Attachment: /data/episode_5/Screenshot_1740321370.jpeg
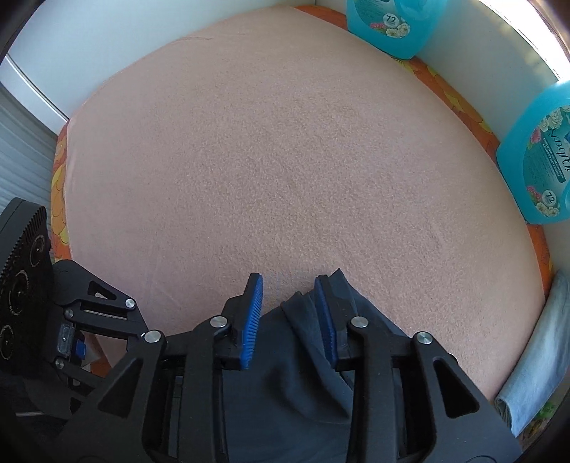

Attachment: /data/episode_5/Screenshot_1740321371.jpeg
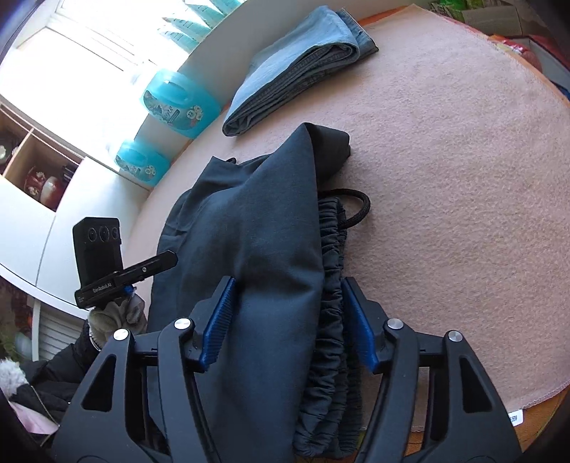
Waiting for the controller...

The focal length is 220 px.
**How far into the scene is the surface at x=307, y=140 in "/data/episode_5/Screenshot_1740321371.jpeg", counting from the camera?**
11.8 centimetres.

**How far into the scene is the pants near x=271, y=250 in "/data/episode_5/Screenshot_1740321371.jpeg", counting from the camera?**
10.4 centimetres.

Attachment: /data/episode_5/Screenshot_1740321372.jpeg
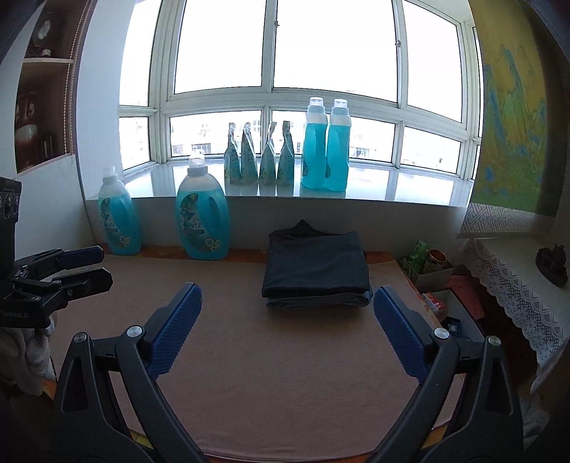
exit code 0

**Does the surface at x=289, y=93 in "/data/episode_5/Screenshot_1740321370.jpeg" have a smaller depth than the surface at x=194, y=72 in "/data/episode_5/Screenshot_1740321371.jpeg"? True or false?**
True.

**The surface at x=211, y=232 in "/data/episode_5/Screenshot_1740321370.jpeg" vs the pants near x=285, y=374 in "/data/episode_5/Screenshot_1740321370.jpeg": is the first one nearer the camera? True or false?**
False.

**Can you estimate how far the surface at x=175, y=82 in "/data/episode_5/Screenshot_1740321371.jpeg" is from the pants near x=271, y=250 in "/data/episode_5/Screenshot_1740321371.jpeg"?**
55.8 centimetres.

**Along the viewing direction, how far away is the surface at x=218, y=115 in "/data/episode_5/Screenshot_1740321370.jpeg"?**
20.2 centimetres.

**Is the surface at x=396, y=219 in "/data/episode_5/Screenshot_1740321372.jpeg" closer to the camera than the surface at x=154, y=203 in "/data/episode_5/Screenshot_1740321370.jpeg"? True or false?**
False.

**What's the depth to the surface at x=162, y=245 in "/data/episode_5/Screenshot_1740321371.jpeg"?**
24.4 centimetres.

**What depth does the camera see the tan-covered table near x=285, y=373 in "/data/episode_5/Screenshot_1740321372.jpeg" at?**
32.4 centimetres.

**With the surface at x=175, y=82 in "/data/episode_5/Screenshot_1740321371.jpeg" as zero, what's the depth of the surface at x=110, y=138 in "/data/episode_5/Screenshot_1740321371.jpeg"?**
15.2 centimetres.

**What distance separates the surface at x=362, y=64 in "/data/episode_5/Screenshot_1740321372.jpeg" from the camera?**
109.3 centimetres.

